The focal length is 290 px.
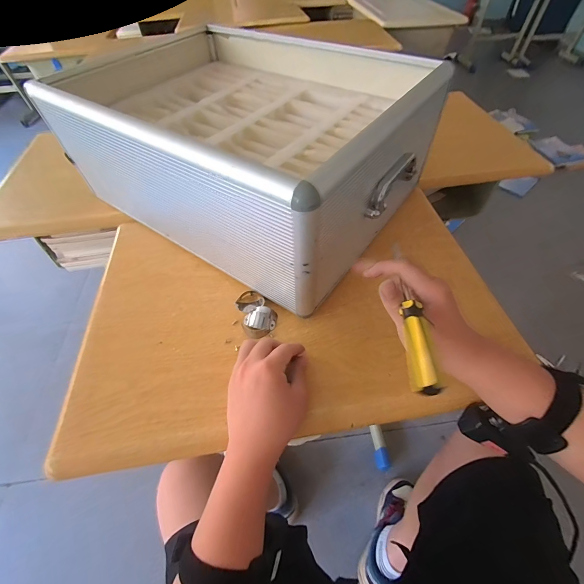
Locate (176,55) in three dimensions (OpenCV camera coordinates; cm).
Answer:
(-24.2, -49.7, 61.5)

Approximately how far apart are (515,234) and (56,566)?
6.396 ft

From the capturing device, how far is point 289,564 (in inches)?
15.26

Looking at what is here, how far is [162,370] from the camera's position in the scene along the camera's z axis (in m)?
0.368

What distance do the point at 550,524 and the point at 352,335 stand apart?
469mm

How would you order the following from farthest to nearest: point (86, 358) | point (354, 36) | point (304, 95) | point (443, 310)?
1. point (354, 36)
2. point (304, 95)
3. point (86, 358)
4. point (443, 310)

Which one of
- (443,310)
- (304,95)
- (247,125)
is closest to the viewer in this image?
(443,310)

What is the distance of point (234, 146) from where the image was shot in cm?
45.0

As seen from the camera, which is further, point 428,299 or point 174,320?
point 174,320

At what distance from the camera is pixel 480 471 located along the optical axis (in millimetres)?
549

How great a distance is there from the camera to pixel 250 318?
0.404 metres

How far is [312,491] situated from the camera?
87.0 cm

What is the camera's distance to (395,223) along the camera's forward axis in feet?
1.638

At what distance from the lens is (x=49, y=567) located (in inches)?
31.04

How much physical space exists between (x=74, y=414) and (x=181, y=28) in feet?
5.100

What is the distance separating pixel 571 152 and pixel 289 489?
7.486ft

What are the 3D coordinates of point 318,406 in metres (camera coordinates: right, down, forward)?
(0.031, 0.132, 0.338)

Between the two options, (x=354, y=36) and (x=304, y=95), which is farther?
(x=354, y=36)

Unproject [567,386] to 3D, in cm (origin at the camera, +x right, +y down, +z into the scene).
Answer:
(25.2, 8.6, 26.8)

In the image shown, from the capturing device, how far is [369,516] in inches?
33.16

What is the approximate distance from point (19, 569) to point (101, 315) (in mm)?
925

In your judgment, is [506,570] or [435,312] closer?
[435,312]

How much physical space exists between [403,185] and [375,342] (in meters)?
0.319
